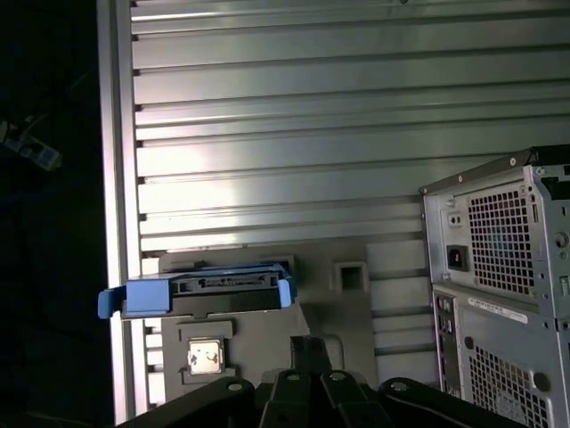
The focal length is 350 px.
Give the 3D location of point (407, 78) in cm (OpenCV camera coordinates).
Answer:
(13.4, -15.3, 38.4)

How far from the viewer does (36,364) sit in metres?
1.145

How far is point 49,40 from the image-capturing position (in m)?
1.191

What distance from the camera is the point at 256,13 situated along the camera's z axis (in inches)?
15.15

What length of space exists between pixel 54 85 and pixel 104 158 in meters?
1.075

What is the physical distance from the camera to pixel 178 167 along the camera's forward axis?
375 mm

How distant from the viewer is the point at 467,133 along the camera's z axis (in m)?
0.382

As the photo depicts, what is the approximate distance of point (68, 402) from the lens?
1148mm

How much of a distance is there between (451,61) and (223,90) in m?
0.252

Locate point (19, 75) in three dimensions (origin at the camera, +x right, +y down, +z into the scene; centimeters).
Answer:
(-89.8, -48.4, 117.7)

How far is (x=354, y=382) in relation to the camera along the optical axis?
0.108 m

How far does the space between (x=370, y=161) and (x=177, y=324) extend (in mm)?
261

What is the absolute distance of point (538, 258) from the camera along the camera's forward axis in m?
0.211

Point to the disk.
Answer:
[199, 293]

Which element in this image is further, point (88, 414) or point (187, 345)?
point (88, 414)

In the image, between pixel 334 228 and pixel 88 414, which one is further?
pixel 88 414

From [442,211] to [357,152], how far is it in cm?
10.6

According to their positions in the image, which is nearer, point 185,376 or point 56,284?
point 185,376
